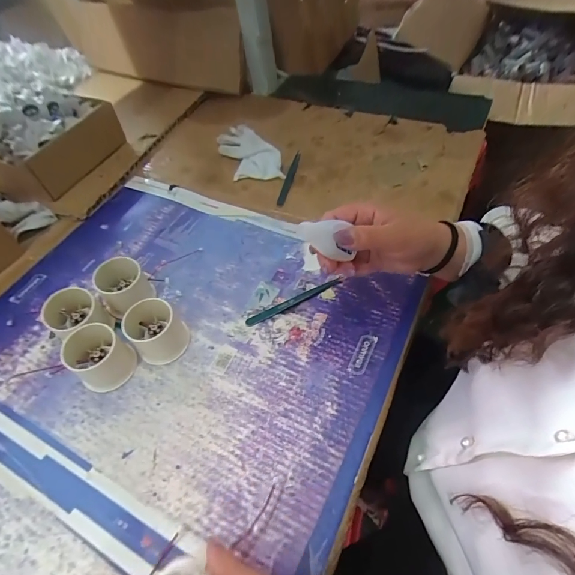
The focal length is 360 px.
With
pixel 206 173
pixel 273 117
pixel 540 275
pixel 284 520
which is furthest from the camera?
pixel 273 117

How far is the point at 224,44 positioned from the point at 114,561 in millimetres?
714

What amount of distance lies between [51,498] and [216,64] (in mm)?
752

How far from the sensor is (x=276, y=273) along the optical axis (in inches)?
17.49

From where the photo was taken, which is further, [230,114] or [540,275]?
[230,114]

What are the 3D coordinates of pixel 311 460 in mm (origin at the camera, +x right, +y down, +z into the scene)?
(21, 153, 319)

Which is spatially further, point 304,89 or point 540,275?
point 304,89

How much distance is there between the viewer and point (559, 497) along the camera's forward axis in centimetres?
19.8

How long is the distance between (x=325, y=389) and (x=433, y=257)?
0.541ft

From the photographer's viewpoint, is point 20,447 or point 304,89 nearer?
point 20,447

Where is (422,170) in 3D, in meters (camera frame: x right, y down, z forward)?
(0.199, -0.172, 0.533)

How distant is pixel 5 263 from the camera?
484 millimetres

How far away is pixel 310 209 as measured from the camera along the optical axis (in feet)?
1.670

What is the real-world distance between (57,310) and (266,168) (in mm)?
335

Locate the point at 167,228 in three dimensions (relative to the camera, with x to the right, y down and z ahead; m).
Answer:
(-0.168, -0.082, 0.504)

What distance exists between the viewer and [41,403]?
1.201ft

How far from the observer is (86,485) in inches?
12.71

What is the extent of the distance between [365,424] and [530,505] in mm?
141

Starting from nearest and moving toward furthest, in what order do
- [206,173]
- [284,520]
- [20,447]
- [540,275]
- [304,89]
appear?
1. [540,275]
2. [284,520]
3. [20,447]
4. [206,173]
5. [304,89]

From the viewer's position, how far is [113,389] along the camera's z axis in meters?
0.375

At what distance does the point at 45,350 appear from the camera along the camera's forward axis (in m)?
0.401

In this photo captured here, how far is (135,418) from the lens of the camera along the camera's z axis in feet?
1.167

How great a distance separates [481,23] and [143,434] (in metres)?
2.077
